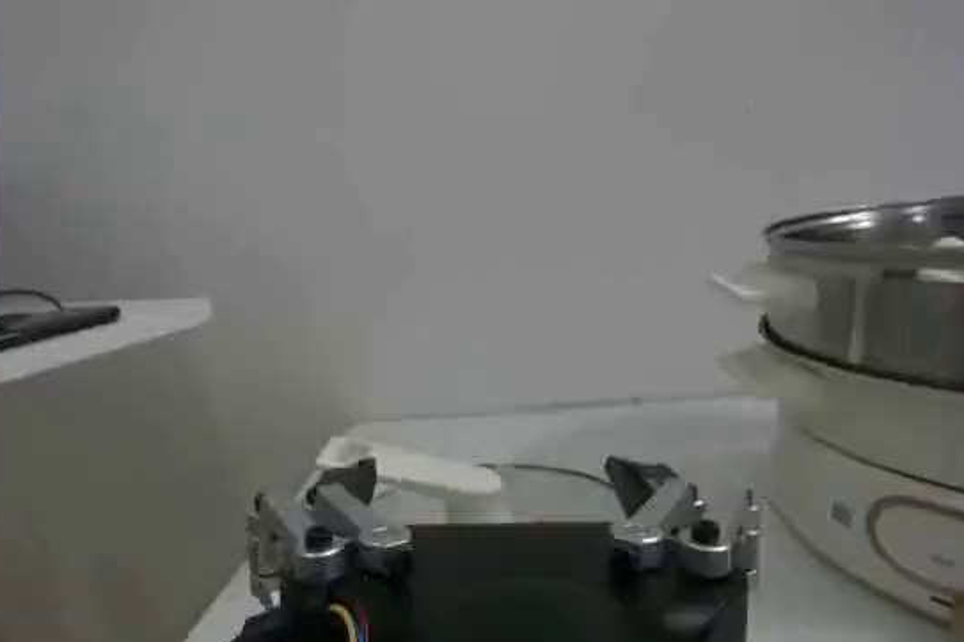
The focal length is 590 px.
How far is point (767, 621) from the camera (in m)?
0.359
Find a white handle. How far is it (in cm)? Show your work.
Pixel: (760, 286)
Endpoints: (711, 276), (816, 292)
Apparent size = √((816 - 711)² + (292 - 276)²) = 106 px
Physical size ≈ 6.9 cm
Depth = focal length × physical size / apparent size = 590 × 6.9 / 106 = 38.4 cm
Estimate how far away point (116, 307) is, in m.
0.441
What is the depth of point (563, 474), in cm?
58.7
